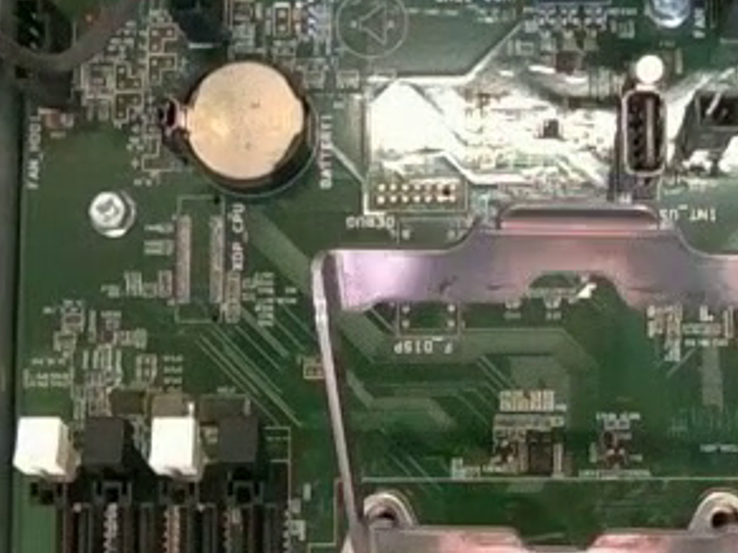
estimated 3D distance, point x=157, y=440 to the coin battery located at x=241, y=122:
0.05 m
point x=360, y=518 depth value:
0.16 m
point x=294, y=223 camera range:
0.17 m
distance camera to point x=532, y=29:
0.17 m
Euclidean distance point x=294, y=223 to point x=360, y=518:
0.05 m
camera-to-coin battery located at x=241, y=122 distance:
0.17 m
